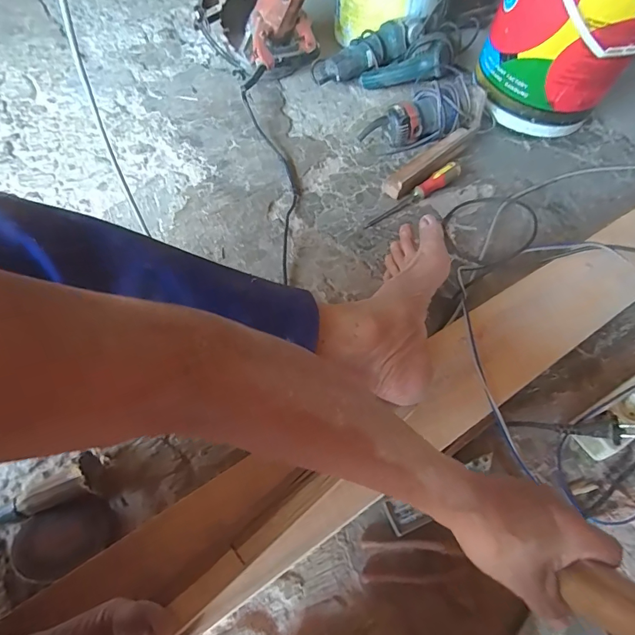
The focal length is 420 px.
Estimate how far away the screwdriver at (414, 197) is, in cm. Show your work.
Edge pixels: (365, 228), (459, 163)
True size parallel to the image plane ≈ 21.2 cm
Size in the image = sqrt((459 - 365)^2 + (228 - 163)^2) = 114 px
Depth = focal length * true size / size in the image = 420 * 21.2 / 114 = 78.1 cm
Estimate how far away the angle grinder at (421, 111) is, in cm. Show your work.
Edge pixels: (357, 137), (485, 97)
True size parallel to the image plane ≈ 27.5 cm
Size in the image = sqrt((485 - 357)^2 + (137 - 97)^2) = 134 px
Depth = focal length * true size / size in the image = 420 * 27.5 / 134 = 86.2 cm
